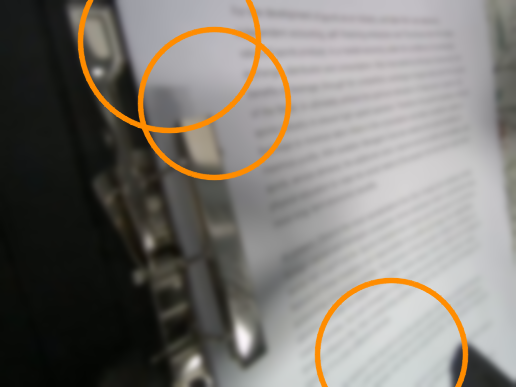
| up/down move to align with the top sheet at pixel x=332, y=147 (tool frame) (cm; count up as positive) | 4.1 |
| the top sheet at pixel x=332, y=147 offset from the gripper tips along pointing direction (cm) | 6.6 |
